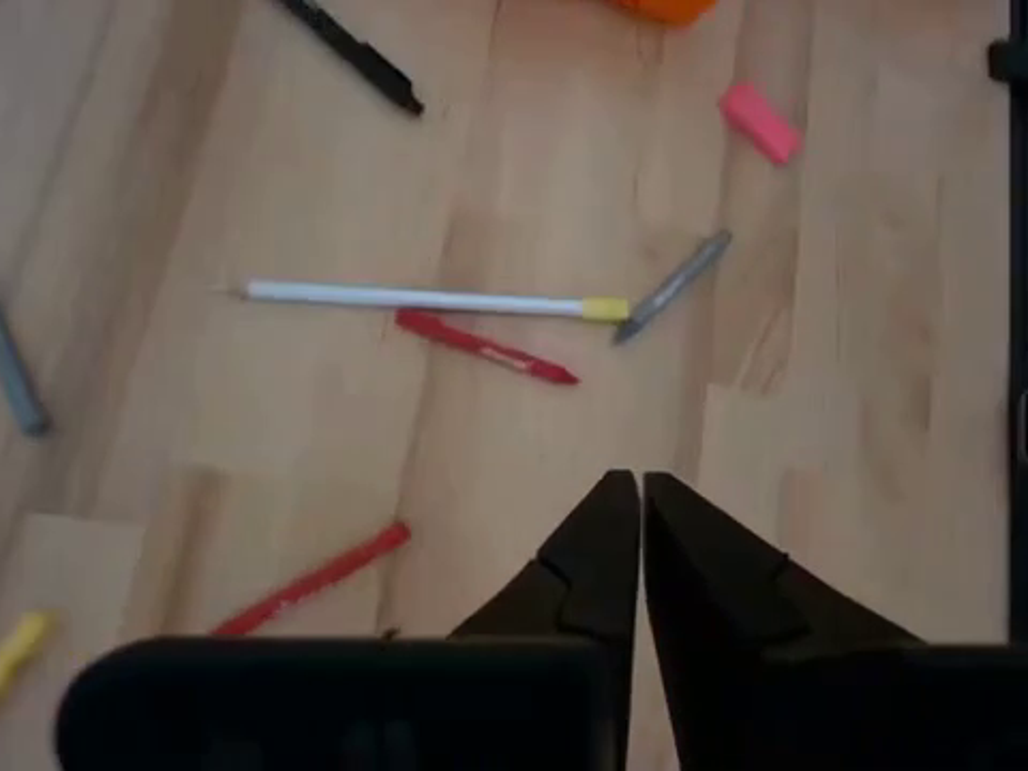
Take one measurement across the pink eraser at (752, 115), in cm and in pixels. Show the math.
True span ≈ 5.0 cm
Opposite edges: (728, 91), (792, 155)
Apparent span = √((792 - 728)² + (155 - 91)²) = 91 px
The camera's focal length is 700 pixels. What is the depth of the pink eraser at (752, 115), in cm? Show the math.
Distance = focal length · true span / apparent span = 700 · 5.0 / 91 = 38.5 cm
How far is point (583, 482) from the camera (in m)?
0.33
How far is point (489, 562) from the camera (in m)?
0.31
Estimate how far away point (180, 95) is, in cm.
30.2
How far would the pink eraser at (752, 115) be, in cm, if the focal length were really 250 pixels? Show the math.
Distance = focal length · true span / apparent span = 250 · 5.0 / 91 = 13.7 cm
